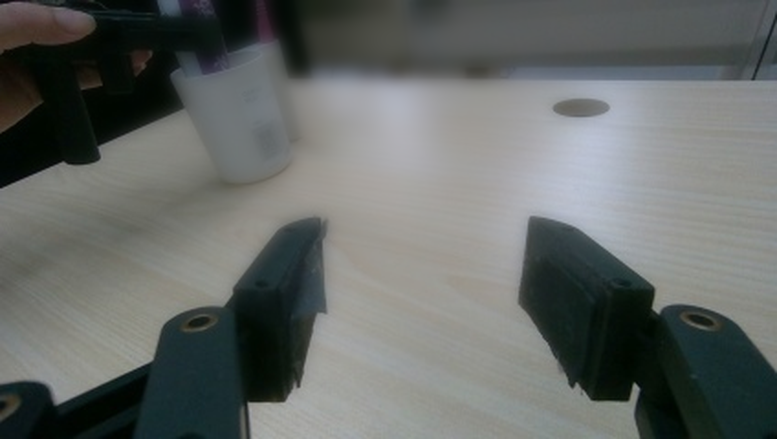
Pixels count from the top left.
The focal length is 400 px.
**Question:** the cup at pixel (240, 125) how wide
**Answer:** 6.9 centimetres.

